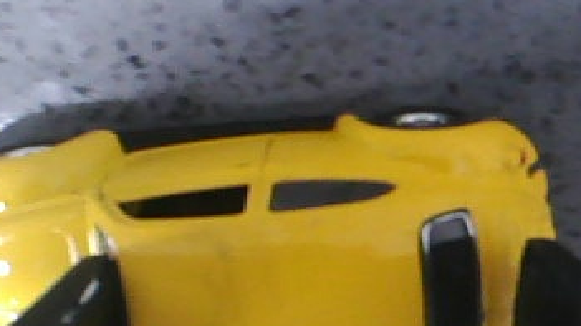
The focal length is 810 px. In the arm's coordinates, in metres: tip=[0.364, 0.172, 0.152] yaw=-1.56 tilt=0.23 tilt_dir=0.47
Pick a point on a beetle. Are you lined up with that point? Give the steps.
Beetle: pixel (288, 323)
Going straight down, the gripper lands at: (335, 310)
Offset right in the picture ~ -0.005 m
Offset up in the picture ~ 0.001 m
Picture right, in the arm's axes = (cos(yaw), sin(yaw)) = (cos(-1.56), sin(-1.56)) = (0.011, -1.000)
Picture up, in the arm's axes = (-sin(yaw), cos(yaw)) = (1.000, 0.011)
Move = offset right * picture right + offset up * picture up = -0.005 * (0.011, -1.000) + 0.001 * (1.000, 0.011) = (0.001, 0.005) m
Goal = tip + move = (0.364, 0.172) + (0.001, 0.005) = (0.365, 0.177) m
Distance to move = sqrt(0.001**2 + 0.005**2) = 0.005 m
Lined up (within 0.02 m)? 0.005 < 0.02, so yes
